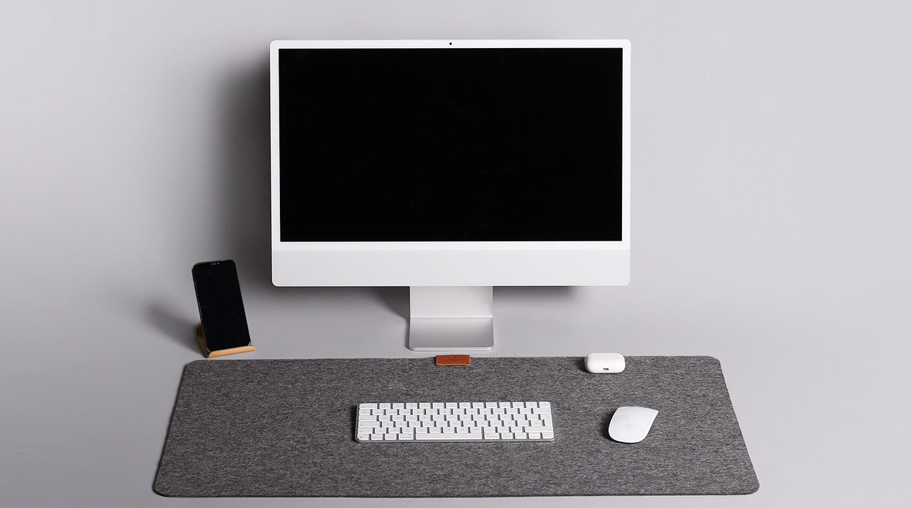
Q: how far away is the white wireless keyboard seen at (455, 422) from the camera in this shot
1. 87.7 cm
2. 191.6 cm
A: 2
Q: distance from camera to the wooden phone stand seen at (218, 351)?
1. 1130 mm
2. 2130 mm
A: 2
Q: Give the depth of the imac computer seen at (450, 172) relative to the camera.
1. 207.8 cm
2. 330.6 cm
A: 1
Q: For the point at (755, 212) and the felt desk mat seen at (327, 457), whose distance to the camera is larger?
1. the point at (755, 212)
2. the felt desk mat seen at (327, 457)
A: 1
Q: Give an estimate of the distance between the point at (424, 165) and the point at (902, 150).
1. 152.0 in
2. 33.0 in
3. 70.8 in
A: 2
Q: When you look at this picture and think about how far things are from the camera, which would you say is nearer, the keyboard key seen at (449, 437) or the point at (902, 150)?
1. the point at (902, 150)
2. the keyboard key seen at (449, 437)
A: 2
